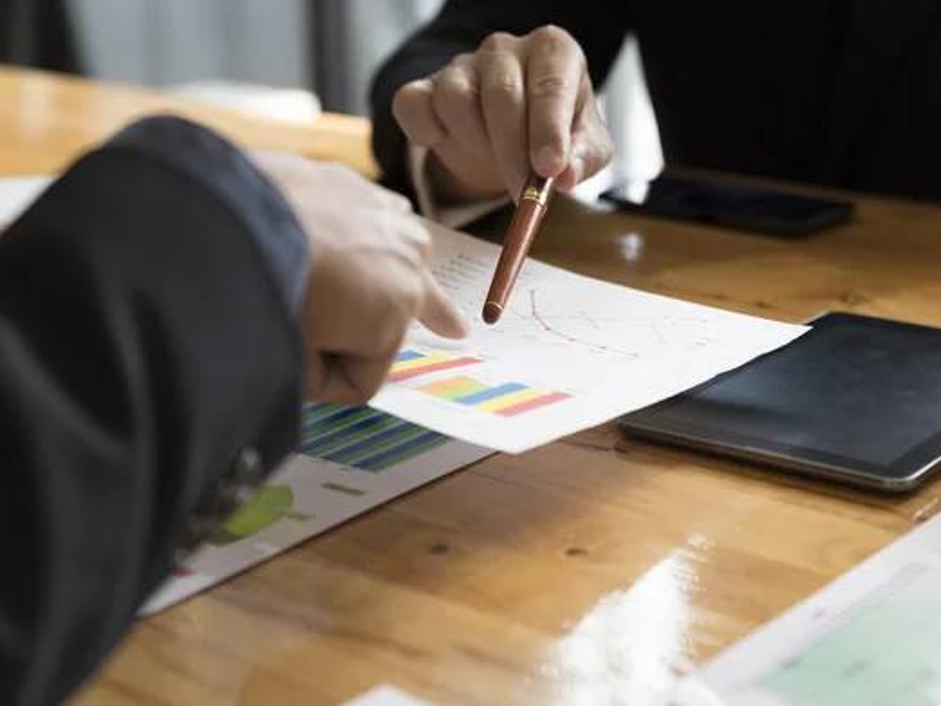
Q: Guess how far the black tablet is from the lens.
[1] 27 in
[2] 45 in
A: [2]
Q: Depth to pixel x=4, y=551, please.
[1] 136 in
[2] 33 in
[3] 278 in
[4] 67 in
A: [2]
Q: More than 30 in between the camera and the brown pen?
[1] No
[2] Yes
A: [2]
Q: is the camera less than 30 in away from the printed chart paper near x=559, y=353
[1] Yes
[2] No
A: [2]
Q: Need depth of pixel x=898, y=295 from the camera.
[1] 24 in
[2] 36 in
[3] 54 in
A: [3]
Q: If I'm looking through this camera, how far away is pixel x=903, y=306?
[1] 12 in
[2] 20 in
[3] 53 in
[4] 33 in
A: [3]
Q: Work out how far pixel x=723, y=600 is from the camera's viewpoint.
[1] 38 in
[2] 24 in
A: [1]
